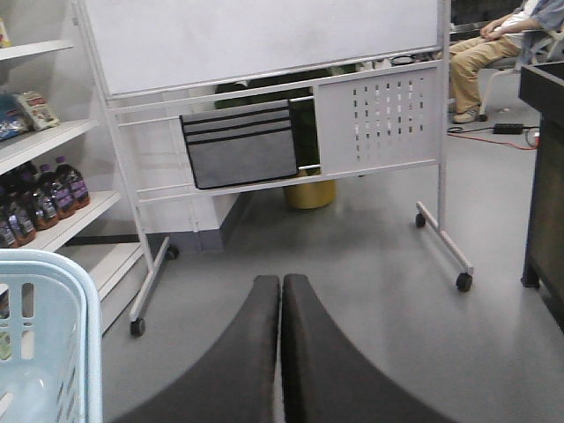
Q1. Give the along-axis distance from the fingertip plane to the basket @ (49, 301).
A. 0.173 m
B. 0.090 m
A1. A. 0.173 m

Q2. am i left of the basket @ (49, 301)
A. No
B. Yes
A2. A. No

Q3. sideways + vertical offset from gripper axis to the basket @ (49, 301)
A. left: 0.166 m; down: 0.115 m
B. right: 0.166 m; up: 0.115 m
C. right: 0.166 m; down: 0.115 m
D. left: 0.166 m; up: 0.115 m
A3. A. left: 0.166 m; down: 0.115 m

